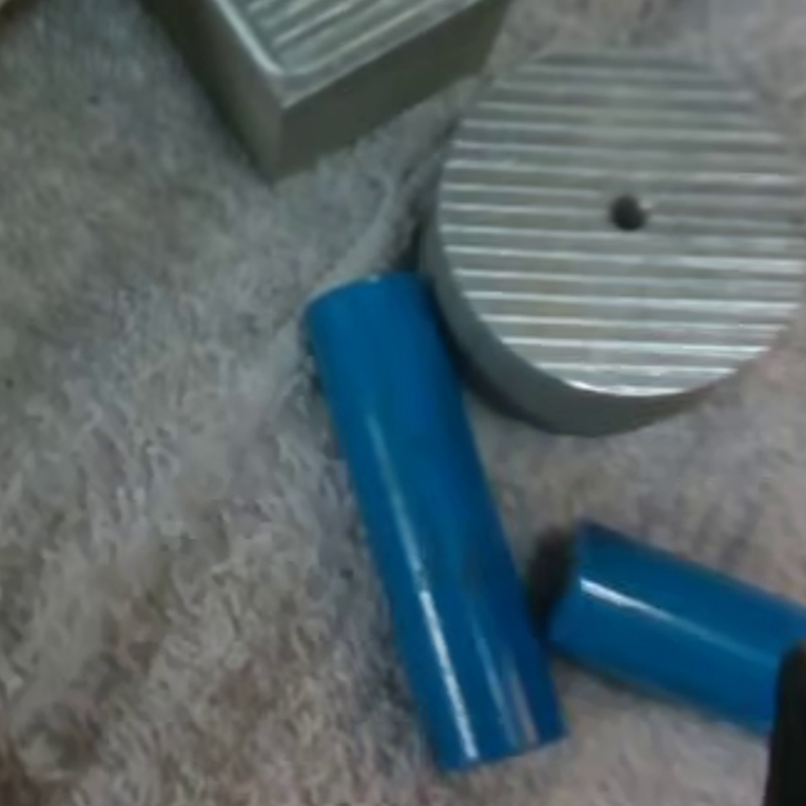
**If you stood behind the lens, would the blue cylinder at column 475, row 666 be on your right compared to the round ribbed metal disc?**
No.

**If the round ribbed metal disc were slid sideways to the farther side edge of the photo, which edge would it reach, left or right?**
Left.

**If the photo were read like a map with north at the top, which of the round ribbed metal disc or the blue cylinder at column 475, row 666 would be further south?**
The blue cylinder.

